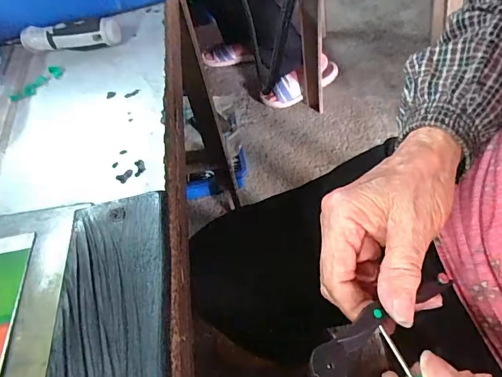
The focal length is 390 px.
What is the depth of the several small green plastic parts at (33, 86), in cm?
30.7
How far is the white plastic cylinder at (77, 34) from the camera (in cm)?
32.3
